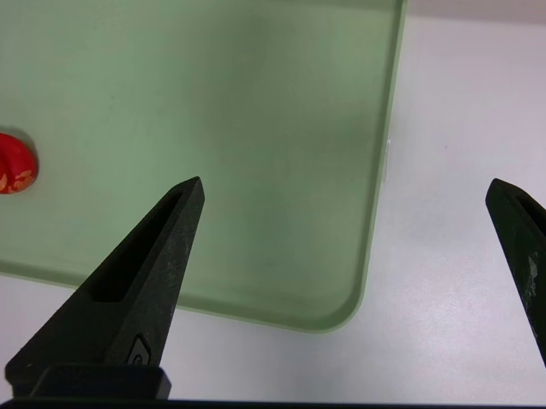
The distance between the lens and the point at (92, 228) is 305 millimetres.
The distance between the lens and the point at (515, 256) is 90 millimetres.
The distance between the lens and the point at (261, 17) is 267 millimetres.
